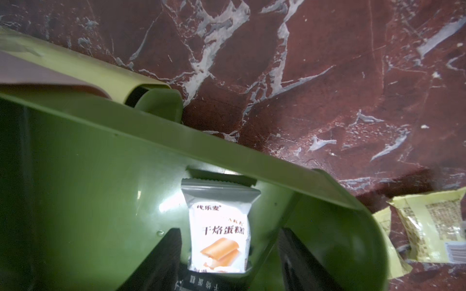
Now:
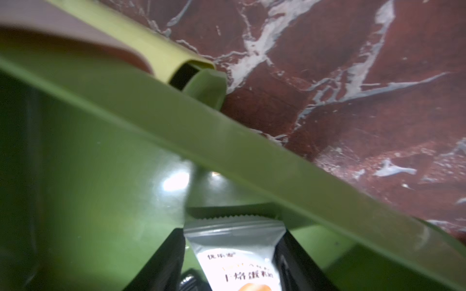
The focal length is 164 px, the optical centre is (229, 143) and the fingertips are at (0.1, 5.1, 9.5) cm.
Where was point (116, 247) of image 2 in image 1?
[109, 243]
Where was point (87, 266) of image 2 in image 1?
[79, 272]
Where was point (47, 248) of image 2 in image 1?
[43, 262]
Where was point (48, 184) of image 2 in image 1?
[40, 198]
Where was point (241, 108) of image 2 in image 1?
[199, 115]
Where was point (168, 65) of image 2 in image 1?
[123, 90]
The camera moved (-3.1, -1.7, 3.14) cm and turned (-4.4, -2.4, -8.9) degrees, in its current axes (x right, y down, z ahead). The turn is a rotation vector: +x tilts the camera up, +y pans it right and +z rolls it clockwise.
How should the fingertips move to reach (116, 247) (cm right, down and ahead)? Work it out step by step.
Same point in image 1: (109, 243)
Lens distortion: small
With the camera's turn undone = (109, 243) rotated by (4.4, 2.4, 8.9) degrees = (111, 206)
Shift in y = 206 - 247 = -41 px
Pixels from centre = 206 - 143 = 63 px
Depth = (focal length * move down - pixels from centre * move ahead) / shift = (164 * (-1.7) - 63 * 3.14) / (-41) = (-278.8 - 197.82) / (-41) = -476.62 / (-41) = 11.6 cm
Right of the camera ~ -8.0 cm
Down from the camera ~ 6.9 cm
From the fingertips = (right, down, depth) - fingertips = (-8.0, 6.9, 11.6) - (0.1, 5.1, 9.5) = (-8.1, 1.8, 2.1) cm
If I closed now, would that point be between the fingertips? no
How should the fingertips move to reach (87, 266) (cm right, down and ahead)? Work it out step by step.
Same point in image 1: (79, 272)
Lens distortion: small
With the camera's turn undone = (79, 272) rotated by (4.4, 2.4, 8.9) degrees = (82, 227)
Shift in y = 227 - 266 = -39 px
Pixels from centre = 227 - 143 = 84 px
Depth = (focal length * move down - pixels from centre * move ahead) / shift = (164 * (-1.7) - 84 * 3.14) / (-39) = (-278.8 - 263.76) / (-39) = -542.56 / (-39) = 13.9 cm
Right of the camera ~ -12.1 cm
Down from the camera ~ 9.8 cm
From the fingertips = (right, down, depth) - fingertips = (-12.1, 9.8, 13.9) - (0.1, 5.1, 9.5) = (-12.2, 4.7, 4.4) cm
If I closed now, would that point be between the fingertips? no
